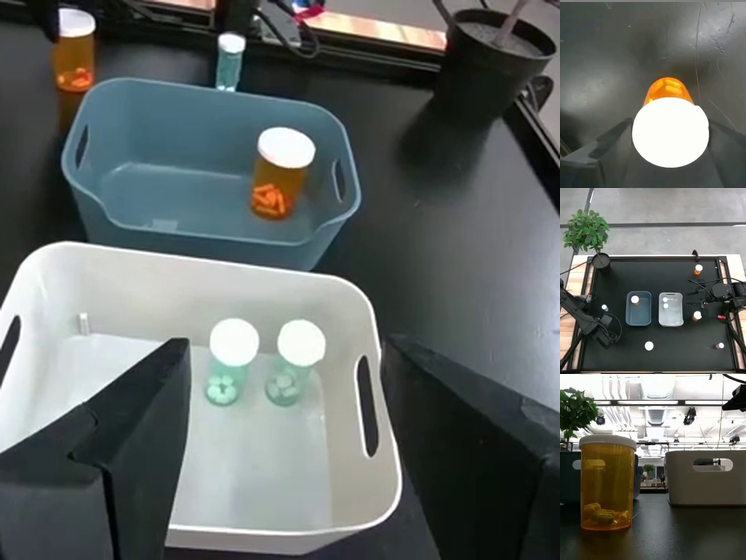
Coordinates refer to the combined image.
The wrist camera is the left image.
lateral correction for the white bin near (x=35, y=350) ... Left
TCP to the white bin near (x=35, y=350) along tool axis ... 15.8 cm
